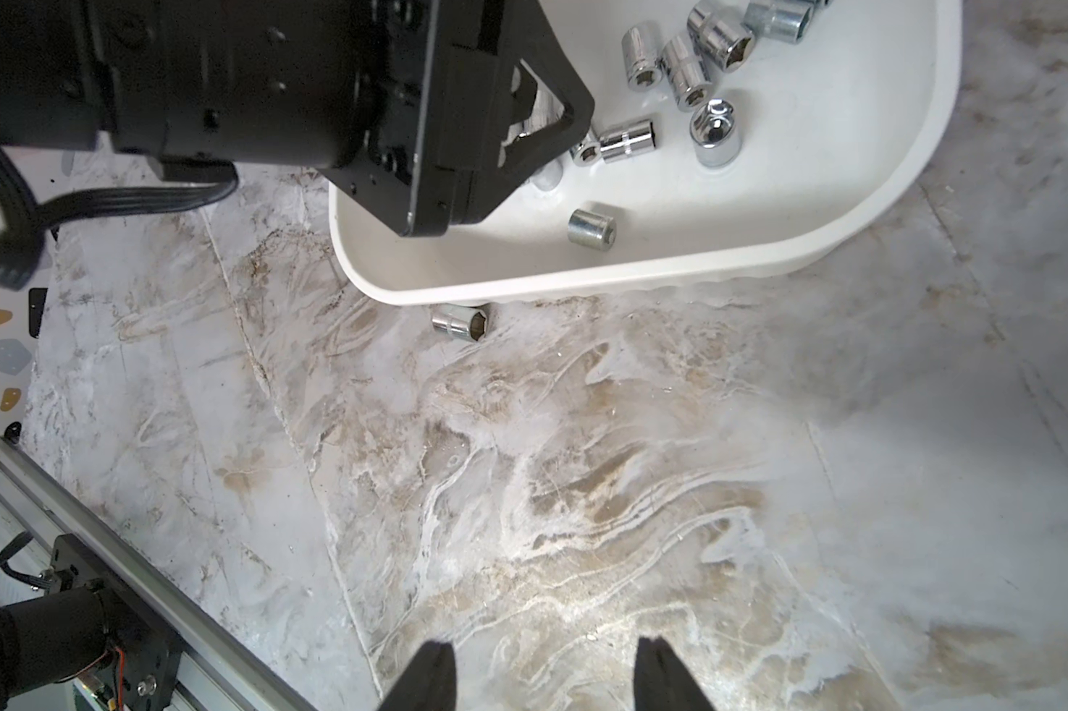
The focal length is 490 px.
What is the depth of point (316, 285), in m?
0.334
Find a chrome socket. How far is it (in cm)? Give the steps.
Pixel: (723, 39)
Edges: (691, 10), (745, 58)
Apparent size = sqrt((745 - 691)^2 + (58 - 10)^2) = 72 px
Physical size ≈ 3.2 cm
Depth = focal length * physical size / apparent size = 490 * 3.2 / 72 = 21.8 cm
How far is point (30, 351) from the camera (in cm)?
55.6
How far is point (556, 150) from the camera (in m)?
0.184
